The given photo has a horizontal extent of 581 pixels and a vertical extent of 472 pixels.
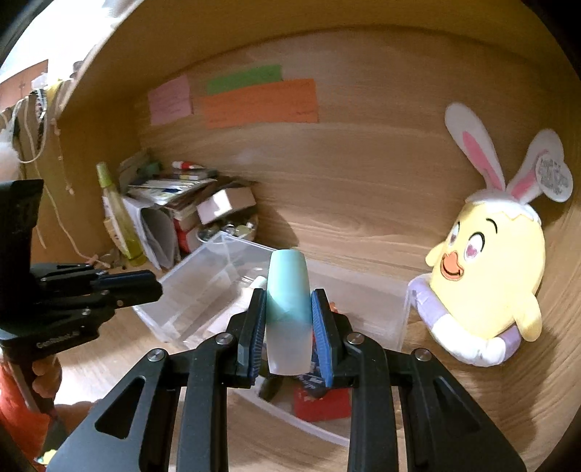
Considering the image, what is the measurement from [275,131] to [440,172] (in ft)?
0.784

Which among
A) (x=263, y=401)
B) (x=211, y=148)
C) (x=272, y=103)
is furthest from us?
(x=211, y=148)

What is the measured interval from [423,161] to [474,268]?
0.152 m

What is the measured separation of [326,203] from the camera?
0.332 metres

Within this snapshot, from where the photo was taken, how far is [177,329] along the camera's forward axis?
252mm

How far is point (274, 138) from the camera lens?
1.019ft

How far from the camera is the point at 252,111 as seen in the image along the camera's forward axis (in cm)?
29.9

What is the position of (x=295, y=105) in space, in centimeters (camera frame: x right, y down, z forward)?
(1.3, -18.7, 26.9)

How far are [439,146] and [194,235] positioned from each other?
1.326 feet

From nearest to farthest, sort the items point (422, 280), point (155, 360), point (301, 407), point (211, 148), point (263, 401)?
point (155, 360)
point (263, 401)
point (301, 407)
point (422, 280)
point (211, 148)

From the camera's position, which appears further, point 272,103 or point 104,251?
point 104,251

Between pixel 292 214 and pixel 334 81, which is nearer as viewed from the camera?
pixel 334 81

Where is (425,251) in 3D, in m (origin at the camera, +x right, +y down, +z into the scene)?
(0.211, 0.014, 0.294)

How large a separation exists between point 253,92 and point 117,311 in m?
0.416

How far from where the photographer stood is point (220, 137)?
0.349 metres

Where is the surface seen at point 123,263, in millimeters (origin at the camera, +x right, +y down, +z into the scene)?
(-348, 47, 386)

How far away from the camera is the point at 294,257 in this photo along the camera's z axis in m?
0.132

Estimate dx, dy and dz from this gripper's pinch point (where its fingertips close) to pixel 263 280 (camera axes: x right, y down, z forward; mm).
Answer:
(-32, 16, 170)

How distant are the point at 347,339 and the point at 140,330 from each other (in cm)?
31.2

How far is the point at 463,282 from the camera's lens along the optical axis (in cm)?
15.7

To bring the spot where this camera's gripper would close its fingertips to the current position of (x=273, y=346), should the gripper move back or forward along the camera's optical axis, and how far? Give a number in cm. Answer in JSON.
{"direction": "back", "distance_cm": 2.3}

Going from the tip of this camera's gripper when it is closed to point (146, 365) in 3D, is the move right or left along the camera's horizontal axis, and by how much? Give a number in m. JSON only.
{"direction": "left", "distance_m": 0.049}

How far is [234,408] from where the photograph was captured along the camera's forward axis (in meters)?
0.178

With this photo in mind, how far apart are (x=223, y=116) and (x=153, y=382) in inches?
14.85

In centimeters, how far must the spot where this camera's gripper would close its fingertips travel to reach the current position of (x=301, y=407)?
13.1

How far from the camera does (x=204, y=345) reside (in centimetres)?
7.2

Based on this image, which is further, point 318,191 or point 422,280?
point 318,191
